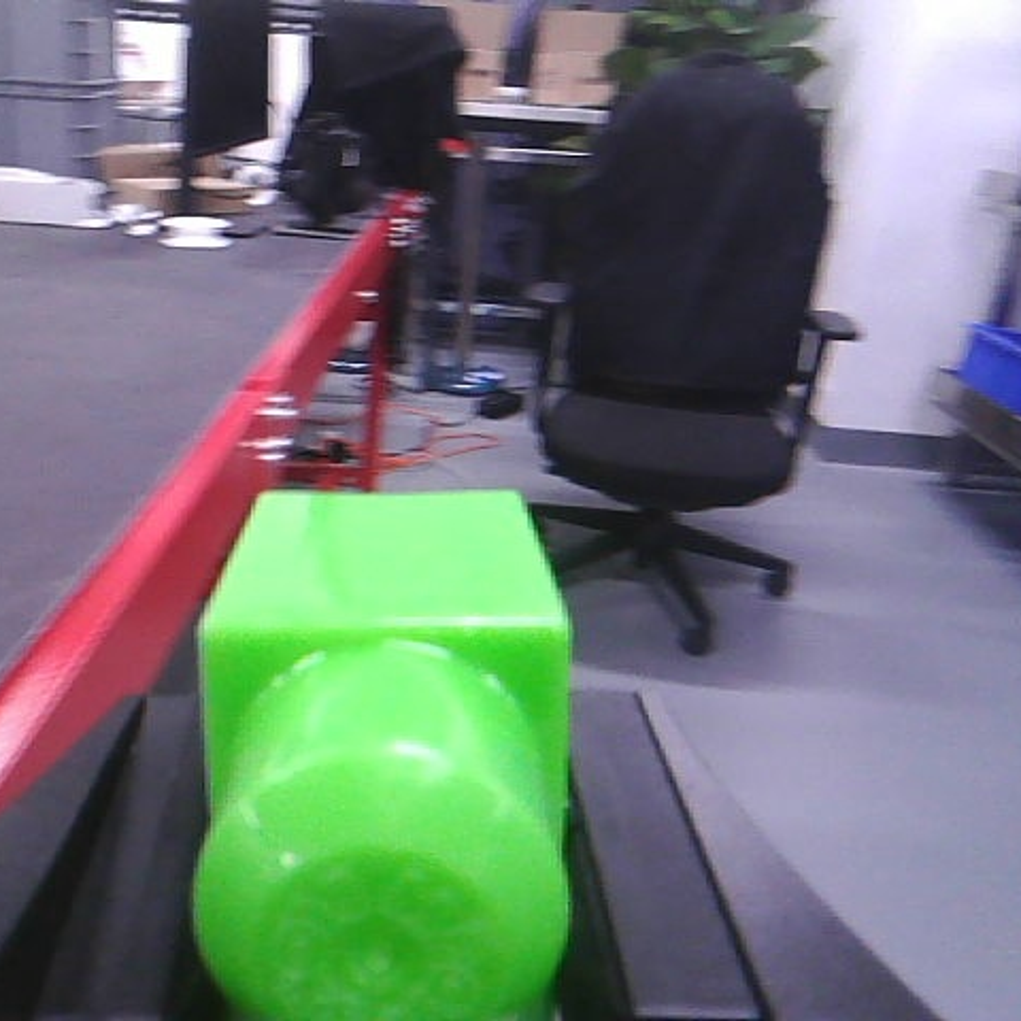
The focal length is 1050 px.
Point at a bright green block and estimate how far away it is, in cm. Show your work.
Location: (388, 632)
Endpoints: (208, 754), (567, 757)
Size in pixels = √((567 - 208)² + (757 - 754)²) = 359 px
Actual size ≈ 3.2 cm
Depth = focal length × actual size / size in pixels = 1050 × 3.2 / 359 = 9.4 cm
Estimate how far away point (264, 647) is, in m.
0.09
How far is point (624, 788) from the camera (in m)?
0.09
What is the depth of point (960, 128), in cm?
269.0
